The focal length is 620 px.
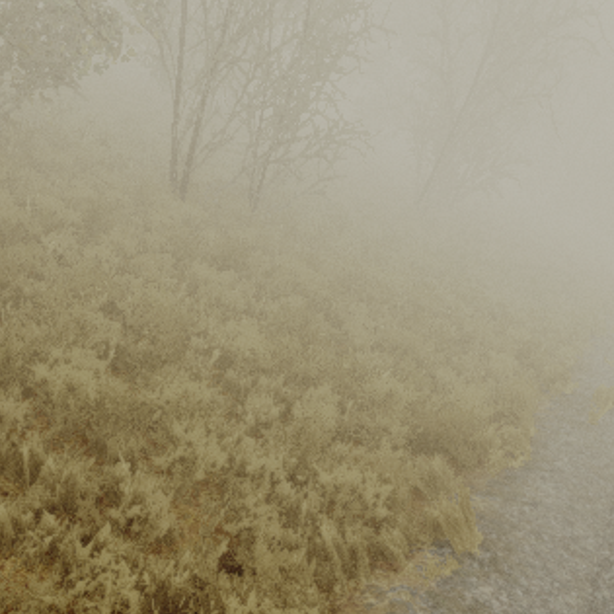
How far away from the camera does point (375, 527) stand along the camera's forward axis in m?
5.29

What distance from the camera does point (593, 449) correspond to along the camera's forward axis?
762 centimetres

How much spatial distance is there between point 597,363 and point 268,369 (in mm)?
7706

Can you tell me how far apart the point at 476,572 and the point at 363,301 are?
6.69m

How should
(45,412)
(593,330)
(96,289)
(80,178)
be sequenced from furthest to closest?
(593,330) > (80,178) > (96,289) > (45,412)

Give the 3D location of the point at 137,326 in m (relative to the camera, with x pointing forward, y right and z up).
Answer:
(6.57, -1.83, -0.23)

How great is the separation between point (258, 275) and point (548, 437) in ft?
15.2

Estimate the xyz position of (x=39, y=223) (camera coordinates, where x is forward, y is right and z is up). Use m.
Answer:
(8.25, -3.56, 1.07)

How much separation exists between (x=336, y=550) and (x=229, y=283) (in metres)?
5.47

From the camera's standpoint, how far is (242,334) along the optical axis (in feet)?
22.8

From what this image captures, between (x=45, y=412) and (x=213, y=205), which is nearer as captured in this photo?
(x=45, y=412)

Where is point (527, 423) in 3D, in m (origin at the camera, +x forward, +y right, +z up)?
(7.17, 2.48, -1.37)

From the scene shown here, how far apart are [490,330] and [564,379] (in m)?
1.59

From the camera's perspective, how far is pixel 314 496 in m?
4.85

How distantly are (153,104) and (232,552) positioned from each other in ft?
80.0

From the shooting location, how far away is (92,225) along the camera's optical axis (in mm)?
9493

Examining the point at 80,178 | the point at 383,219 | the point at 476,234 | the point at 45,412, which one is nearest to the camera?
the point at 45,412

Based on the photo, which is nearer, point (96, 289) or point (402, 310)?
point (96, 289)

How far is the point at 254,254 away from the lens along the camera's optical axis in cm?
1078

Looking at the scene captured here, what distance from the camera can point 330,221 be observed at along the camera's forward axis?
51.1ft

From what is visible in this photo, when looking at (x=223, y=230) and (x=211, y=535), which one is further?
(x=223, y=230)

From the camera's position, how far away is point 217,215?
42.6 ft

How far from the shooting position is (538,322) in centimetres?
1294
